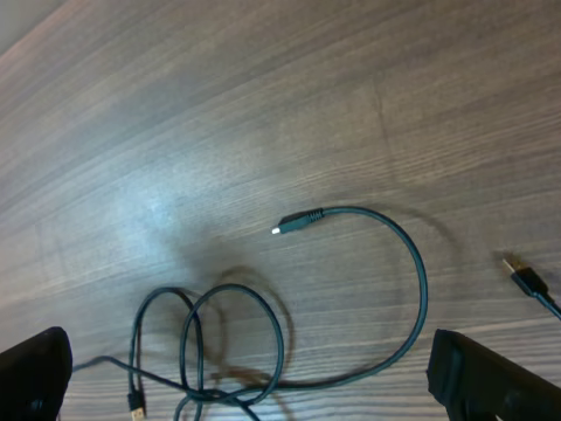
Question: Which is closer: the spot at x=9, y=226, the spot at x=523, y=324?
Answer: spot at x=523, y=324

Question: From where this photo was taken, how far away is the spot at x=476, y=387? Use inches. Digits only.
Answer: 3.2

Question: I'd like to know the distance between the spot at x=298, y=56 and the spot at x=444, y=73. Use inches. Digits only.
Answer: 5.2

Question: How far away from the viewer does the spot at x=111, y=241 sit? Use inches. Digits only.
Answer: 18.0

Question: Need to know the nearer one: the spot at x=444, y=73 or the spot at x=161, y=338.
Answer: spot at x=444, y=73

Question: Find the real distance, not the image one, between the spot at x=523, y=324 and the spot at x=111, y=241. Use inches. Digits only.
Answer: 16.8

